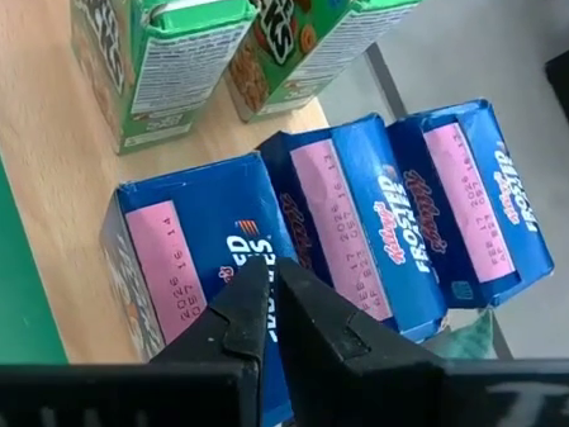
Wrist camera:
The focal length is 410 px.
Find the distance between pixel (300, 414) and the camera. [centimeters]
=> 8.2 centimeters
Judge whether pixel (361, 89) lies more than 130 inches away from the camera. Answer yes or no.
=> no
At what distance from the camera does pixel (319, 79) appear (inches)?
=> 8.7 inches
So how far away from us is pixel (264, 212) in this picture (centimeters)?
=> 11.9 centimeters
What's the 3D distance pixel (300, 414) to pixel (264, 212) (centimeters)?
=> 5.5 centimeters
